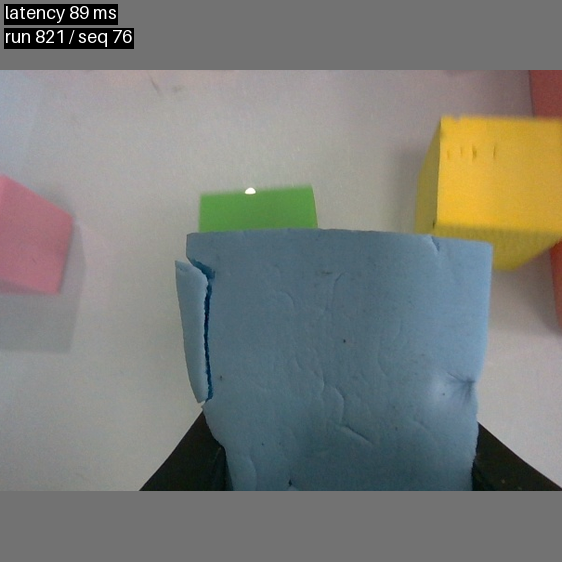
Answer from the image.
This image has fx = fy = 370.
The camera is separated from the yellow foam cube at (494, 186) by 18.3 cm.
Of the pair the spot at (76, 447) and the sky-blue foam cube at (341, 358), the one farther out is the spot at (76, 447).
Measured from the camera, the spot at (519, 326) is 22.6 cm away.
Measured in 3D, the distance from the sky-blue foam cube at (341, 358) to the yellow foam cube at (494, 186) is 16.1 cm.
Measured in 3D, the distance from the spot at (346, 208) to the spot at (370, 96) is 9.3 cm.
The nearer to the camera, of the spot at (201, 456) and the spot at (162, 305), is the spot at (201, 456).
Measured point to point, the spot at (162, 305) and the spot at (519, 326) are 23.3 cm apart.
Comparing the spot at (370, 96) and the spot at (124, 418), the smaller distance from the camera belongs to the spot at (124, 418).
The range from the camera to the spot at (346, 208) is 25.9 cm.
